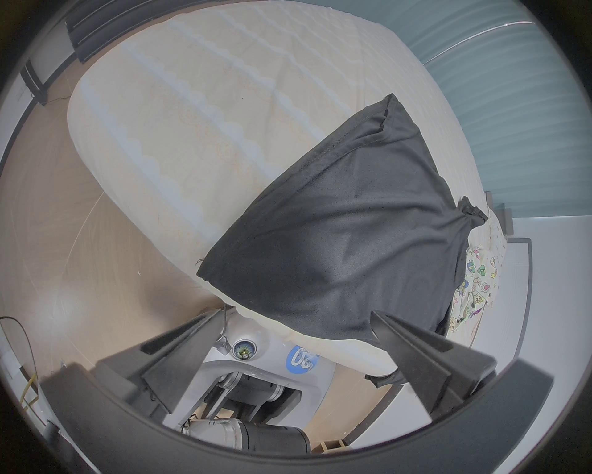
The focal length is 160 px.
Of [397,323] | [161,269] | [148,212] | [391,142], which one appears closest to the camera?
[397,323]

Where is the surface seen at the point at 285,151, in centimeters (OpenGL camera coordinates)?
(-0.9, 8.3, -14.4)

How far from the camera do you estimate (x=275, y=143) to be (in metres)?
0.141

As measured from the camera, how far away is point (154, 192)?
0.104m

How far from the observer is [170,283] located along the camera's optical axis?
1.488 feet

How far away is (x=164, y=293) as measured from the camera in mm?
446

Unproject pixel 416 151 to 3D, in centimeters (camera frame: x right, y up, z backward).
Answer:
(22.4, 15.6, -22.9)

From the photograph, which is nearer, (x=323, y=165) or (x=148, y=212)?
(x=148, y=212)

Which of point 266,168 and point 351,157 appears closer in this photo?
point 266,168

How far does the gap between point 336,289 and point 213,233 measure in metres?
0.126

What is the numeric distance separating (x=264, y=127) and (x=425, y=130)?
0.398 m

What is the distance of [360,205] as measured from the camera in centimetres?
16.4

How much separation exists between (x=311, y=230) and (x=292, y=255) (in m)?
0.028

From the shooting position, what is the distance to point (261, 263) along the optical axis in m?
0.130

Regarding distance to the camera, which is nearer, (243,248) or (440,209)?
(243,248)

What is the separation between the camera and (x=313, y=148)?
0.155 meters

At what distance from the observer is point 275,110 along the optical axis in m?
0.141

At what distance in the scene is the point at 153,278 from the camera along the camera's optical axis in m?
0.421

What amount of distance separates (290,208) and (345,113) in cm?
16.2

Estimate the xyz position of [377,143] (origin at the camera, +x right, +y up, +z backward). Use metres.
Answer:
(0.113, 0.127, -0.186)

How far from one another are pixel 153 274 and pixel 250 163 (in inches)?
21.83

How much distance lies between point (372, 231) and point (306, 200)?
0.290ft

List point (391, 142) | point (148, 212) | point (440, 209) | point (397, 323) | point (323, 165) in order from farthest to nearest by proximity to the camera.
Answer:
point (440, 209) → point (391, 142) → point (323, 165) → point (148, 212) → point (397, 323)
